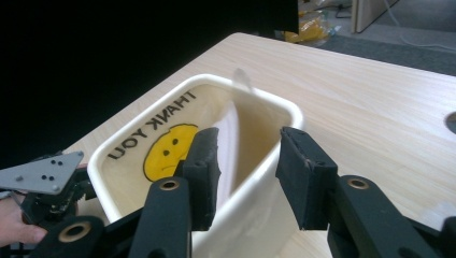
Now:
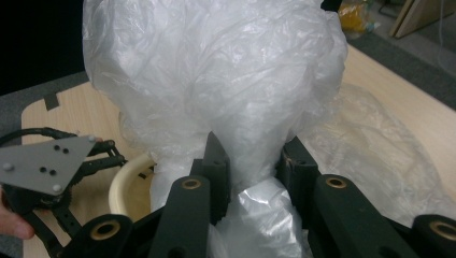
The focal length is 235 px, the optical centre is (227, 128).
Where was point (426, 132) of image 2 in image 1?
[359, 83]
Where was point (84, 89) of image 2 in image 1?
[84, 142]
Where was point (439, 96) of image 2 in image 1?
[415, 67]
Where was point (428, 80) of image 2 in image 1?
[400, 57]
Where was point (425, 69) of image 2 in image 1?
[393, 49]
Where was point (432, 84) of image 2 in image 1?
[405, 59]
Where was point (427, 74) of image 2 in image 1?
[397, 53]
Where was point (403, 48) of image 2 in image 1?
[368, 39]
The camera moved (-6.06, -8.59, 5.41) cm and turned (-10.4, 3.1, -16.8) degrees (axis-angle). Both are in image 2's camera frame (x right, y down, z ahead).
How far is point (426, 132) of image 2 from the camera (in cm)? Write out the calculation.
Same point in image 1: (359, 83)
Lens distortion: small
With the camera's turn undone = (359, 83) rotated by (10.4, -3.1, 16.8) degrees = (361, 79)
Parallax in x = 361 - 426 = -65 px
Pixels from centre = 361 - 227 = 134 px
Depth = (focal length * move right - pixels from centre * move ahead) / parallax = (235 * (-6.06) - 134 * 5.41) / (-65) = (-1424.1 - 724.94) / (-65) = -2149.04 / (-65) = 33.1 cm
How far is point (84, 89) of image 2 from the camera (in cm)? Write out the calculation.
Same point in image 1: (84, 142)
Lens distortion: small
With the camera's turn undone = (84, 142) rotated by (10.4, -3.1, 16.8) degrees = (71, 53)
Parallax in y = 53 - 89 = -36 px
Pixels from centre = 53 - 128 = -75 px
Depth = (focal length * move down - pixels from centre * move ahead) / parallax = (235 * (-8.59) - (-75) * 5.41) / (-36) = (-2018.65 - (-405.75)) / (-36) = -1612.9 / (-36) = 44.8 cm
